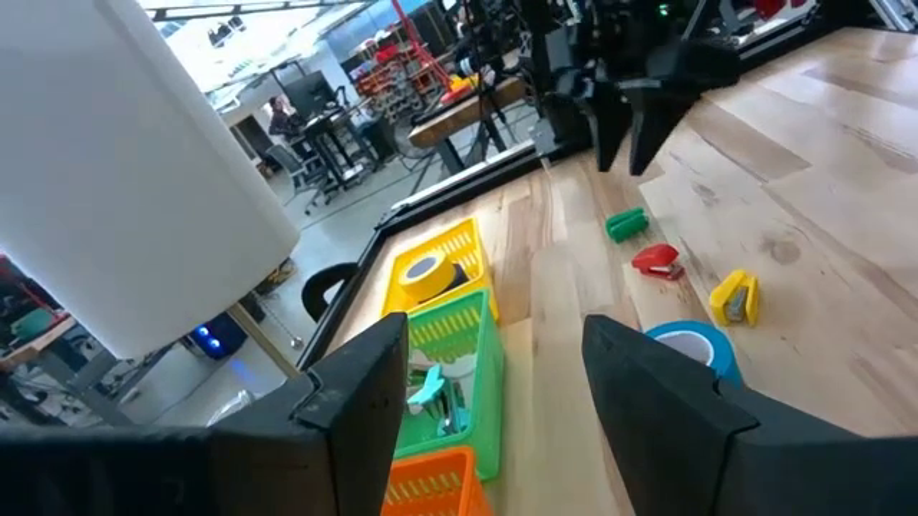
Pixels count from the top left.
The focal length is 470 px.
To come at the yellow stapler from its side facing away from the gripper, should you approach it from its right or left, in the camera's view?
right
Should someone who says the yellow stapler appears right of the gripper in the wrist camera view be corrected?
no
